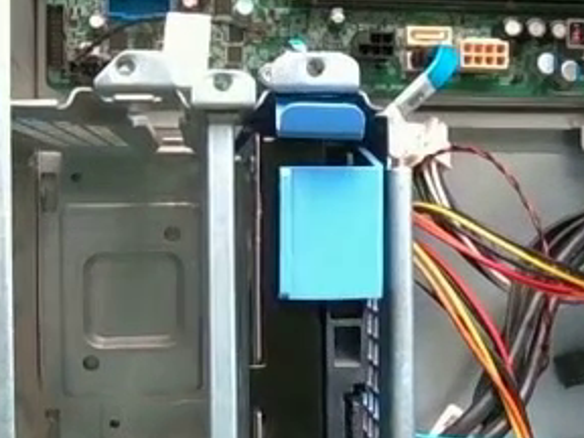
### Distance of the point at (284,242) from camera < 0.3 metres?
yes

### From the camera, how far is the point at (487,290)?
I'd say 30.1 centimetres.

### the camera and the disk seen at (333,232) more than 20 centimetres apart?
no

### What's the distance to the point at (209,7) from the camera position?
It's 28.8 centimetres away.

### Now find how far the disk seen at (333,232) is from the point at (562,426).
Just about 21.4 centimetres.

